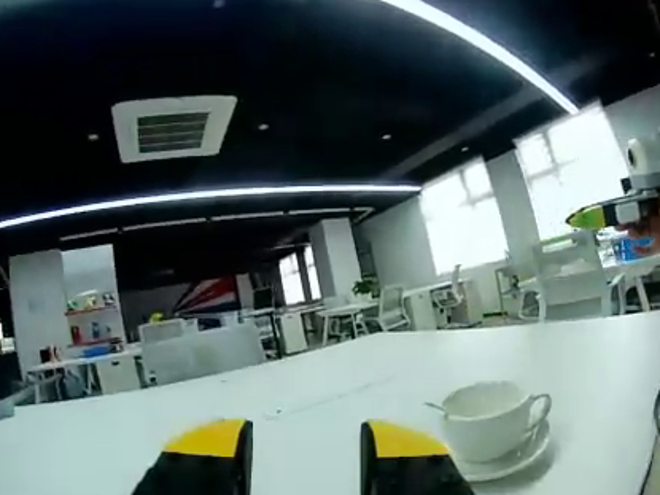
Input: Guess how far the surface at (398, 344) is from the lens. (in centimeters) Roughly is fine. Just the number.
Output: 104
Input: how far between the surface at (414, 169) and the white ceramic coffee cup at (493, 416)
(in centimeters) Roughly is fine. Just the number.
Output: 511
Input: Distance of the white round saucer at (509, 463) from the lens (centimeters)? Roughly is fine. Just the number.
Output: 24
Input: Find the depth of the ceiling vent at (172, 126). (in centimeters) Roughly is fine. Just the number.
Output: 235
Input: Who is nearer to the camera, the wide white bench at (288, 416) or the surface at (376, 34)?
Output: wide white bench at (288, 416)
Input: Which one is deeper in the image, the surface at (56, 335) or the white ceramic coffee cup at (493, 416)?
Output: surface at (56, 335)
